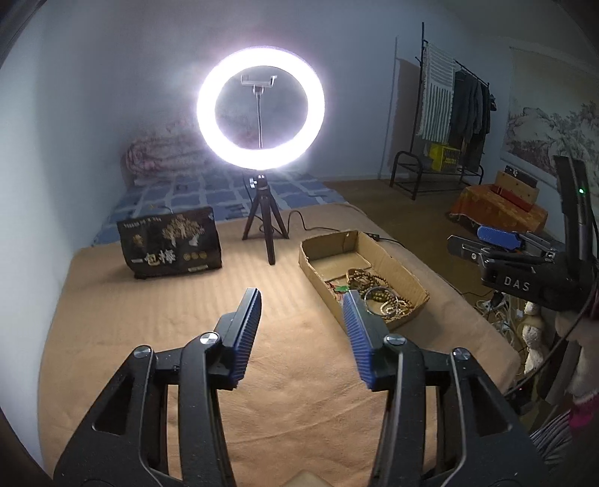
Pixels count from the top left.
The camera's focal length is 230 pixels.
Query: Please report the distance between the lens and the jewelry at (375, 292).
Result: 442 mm.
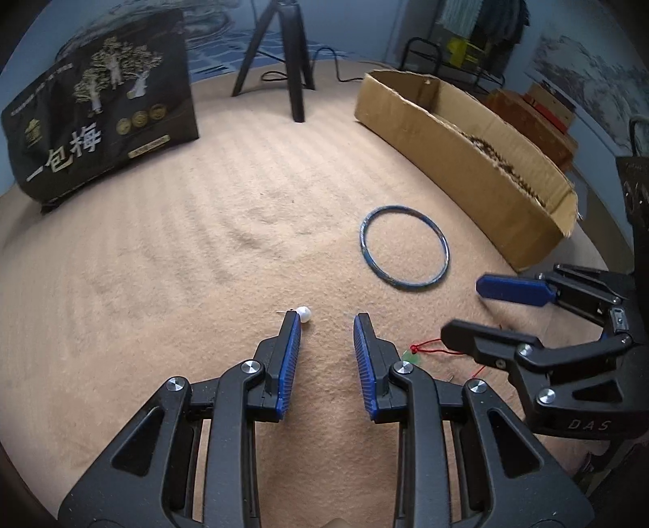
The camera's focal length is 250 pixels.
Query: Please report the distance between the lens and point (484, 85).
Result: 2080 mm.
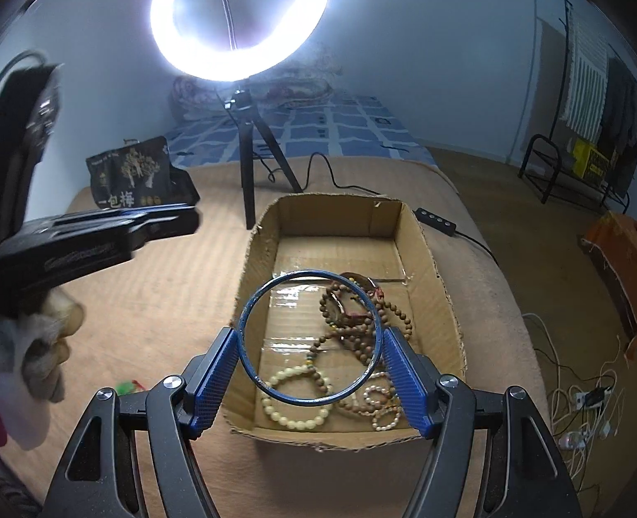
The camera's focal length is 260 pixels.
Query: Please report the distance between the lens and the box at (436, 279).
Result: 217 mm.
